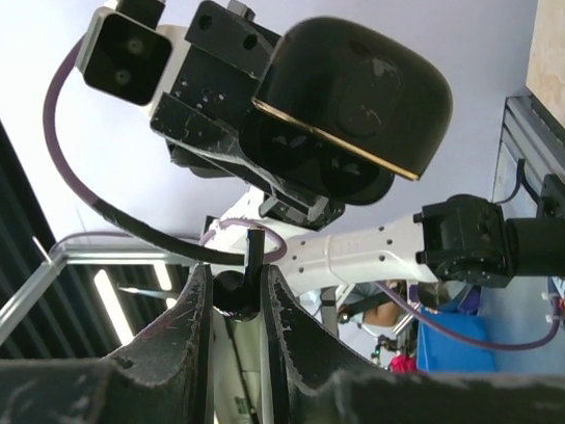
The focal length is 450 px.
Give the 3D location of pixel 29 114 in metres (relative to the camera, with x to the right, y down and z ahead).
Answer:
(-0.497, -0.191, 0.847)

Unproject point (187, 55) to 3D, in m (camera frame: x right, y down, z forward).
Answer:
(-0.050, -0.082, 0.231)

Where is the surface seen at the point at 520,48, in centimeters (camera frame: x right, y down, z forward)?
(34.3, -23.6, 66.4)

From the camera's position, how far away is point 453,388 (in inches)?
1.32

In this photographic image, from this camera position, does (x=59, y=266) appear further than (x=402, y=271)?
Yes

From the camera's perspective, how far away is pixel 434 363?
80.9 centimetres

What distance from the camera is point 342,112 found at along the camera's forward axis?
116 millimetres

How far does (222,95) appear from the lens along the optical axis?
22.9 centimetres

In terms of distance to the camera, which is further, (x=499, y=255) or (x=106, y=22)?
(x=499, y=255)

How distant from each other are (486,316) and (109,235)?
80.0cm

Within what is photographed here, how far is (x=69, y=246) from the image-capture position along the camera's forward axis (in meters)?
1.008

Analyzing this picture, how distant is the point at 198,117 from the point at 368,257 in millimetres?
331

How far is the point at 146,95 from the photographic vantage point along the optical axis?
25.1cm

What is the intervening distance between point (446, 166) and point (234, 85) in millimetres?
634

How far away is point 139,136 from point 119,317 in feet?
9.088

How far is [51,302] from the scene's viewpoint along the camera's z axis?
8.782 ft

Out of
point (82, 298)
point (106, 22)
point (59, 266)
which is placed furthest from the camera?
point (82, 298)

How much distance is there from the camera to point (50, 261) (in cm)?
97.4

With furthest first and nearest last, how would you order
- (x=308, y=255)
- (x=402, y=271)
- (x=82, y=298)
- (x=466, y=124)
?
(x=82, y=298) > (x=466, y=124) > (x=308, y=255) > (x=402, y=271)

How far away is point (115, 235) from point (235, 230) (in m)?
0.623

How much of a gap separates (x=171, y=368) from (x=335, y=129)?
7.4 centimetres

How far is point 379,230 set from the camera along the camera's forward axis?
0.515 metres
